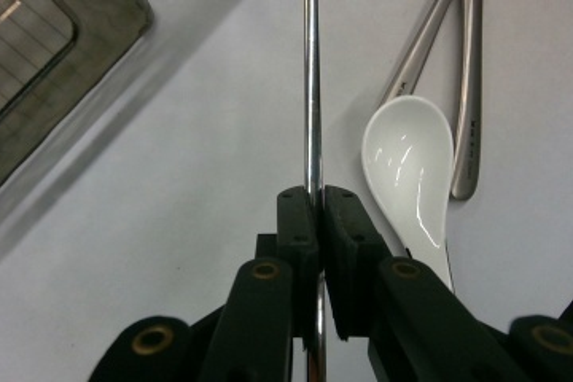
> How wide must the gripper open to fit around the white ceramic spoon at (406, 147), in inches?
1.4 inches
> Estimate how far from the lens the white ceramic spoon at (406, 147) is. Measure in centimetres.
15.8 centimetres
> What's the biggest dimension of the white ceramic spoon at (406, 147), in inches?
2.7 inches
